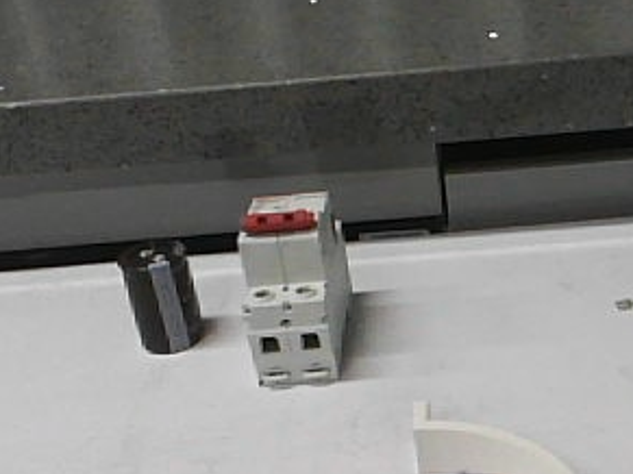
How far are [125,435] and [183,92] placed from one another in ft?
0.616

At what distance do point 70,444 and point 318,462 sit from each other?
0.108 metres

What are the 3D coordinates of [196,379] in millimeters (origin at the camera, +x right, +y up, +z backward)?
(-53, -64, -485)

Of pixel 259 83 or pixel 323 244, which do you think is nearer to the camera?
pixel 323 244

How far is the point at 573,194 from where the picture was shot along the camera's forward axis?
56.5 centimetres

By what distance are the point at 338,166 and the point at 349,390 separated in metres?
0.153

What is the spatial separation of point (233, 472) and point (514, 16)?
1.039 feet

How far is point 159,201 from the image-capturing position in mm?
596

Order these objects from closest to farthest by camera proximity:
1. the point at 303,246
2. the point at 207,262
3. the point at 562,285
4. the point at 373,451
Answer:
the point at 373,451 → the point at 303,246 → the point at 562,285 → the point at 207,262

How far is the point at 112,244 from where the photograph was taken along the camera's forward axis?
2.014 feet

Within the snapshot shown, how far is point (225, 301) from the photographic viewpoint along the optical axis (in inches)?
21.50

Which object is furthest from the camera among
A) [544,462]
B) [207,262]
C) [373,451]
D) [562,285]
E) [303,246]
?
[207,262]

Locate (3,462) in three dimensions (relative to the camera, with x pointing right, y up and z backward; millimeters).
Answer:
(-126, -92, -454)

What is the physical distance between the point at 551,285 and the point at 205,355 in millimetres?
167

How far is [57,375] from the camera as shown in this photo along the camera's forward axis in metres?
0.507

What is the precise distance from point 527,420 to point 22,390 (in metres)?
0.229

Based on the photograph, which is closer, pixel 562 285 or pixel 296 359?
pixel 296 359

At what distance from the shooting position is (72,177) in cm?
59.4

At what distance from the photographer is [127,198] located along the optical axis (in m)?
0.598

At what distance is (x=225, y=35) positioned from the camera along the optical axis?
0.642m

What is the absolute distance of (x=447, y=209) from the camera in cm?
58.0

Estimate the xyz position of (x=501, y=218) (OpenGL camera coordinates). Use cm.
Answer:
(10.0, 1.0, -57.7)

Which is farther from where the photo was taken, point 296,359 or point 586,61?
point 586,61
